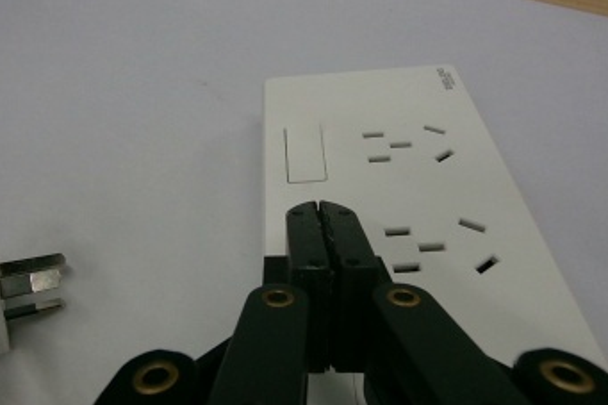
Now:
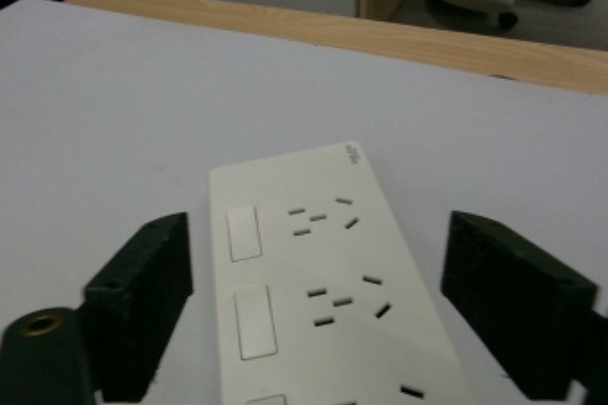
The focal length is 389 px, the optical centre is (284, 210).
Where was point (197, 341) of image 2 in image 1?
[232, 276]
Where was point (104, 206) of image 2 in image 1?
[135, 115]
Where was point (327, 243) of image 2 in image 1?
[411, 175]
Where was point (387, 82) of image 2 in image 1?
[480, 16]
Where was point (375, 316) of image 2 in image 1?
[475, 270]
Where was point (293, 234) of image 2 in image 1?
[368, 160]
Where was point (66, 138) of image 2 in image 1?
[100, 42]
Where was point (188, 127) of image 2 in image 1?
[239, 42]
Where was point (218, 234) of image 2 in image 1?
[272, 151]
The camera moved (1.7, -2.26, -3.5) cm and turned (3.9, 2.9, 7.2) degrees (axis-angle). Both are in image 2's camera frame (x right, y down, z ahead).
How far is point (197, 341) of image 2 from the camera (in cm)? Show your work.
Match in image 1: (232, 276)
Lens distortion: small
Without the rotation = (232, 276) rotated by (-3.9, -2.9, -7.2) degrees = (222, 312)
Shift in y = 312 - 341 = -29 px
Pixels from centre = 312 - 210 = 102 px
Depth = (focal length · move down - pixels from centre · move ahead) / shift = (389 · (-2.26) - 102 · (-3.5)) / (-29) = (-879.14 - (-357)) / (-29) = -522.14 / (-29) = 18.0 cm
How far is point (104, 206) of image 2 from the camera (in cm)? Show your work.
Match in image 1: (135, 115)
Lens distortion: small
Without the rotation = (135, 115) rotated by (-3.9, -2.9, -7.2) degrees = (105, 162)
Shift in y = 162 - 206 = -44 px
Pixels from centre = 162 - 210 = -48 px
Depth = (focal length · move down - pixels from centre · move ahead) / shift = (389 · (-2.26) - (-48) · (-3.5)) / (-44) = (-879.14 - 168) / (-44) = -1047.14 / (-44) = 23.8 cm
